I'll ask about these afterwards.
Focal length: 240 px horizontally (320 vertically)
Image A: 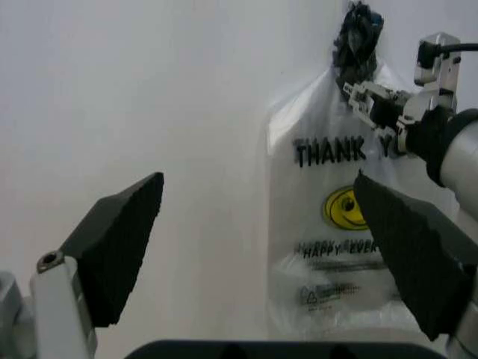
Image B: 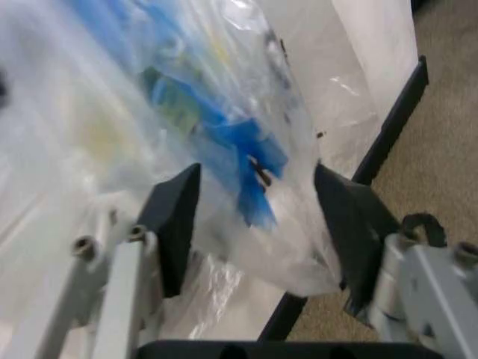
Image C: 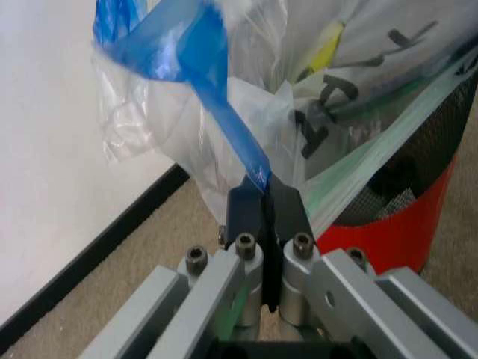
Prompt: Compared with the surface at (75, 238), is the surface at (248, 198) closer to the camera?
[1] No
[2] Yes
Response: 2

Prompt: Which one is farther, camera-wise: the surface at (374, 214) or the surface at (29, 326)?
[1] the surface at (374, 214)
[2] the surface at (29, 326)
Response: 2

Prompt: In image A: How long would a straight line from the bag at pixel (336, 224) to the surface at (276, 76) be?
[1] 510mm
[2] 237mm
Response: 2

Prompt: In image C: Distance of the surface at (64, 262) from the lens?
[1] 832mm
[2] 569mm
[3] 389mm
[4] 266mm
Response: 2

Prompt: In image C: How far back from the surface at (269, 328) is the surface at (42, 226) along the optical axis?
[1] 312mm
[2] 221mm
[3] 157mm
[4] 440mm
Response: 3

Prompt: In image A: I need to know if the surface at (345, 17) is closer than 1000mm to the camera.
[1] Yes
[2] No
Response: 1

